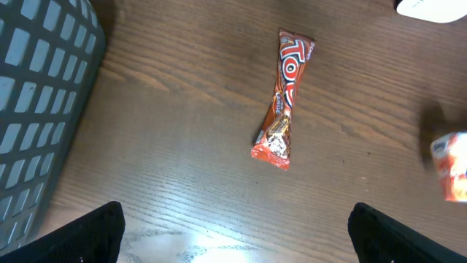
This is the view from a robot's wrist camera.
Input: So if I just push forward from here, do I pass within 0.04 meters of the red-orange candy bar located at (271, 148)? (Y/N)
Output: N.
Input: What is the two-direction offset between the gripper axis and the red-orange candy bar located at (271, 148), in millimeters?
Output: Right by 47 millimeters, then down by 80 millimeters.
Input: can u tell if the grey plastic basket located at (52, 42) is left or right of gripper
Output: Left.
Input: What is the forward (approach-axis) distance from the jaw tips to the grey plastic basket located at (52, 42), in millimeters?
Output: Roughly 146 millimeters.
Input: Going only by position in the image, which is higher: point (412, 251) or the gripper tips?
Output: The gripper tips.
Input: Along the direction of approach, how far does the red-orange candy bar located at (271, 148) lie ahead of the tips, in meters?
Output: Roughly 0.192 meters.
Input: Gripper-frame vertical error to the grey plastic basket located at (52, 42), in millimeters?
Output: Up by 52 millimeters.
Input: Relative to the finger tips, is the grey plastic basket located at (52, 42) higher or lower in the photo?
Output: Higher.
